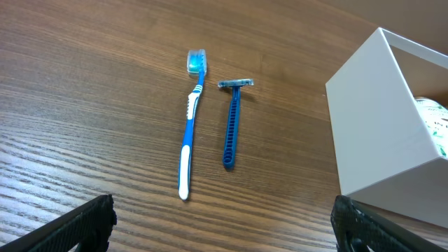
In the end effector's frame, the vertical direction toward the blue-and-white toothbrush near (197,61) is up.
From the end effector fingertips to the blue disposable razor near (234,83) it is 20.1 centimeters.
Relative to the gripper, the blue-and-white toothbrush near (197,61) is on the left.
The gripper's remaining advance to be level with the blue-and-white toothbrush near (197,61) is 21.8 centimeters.
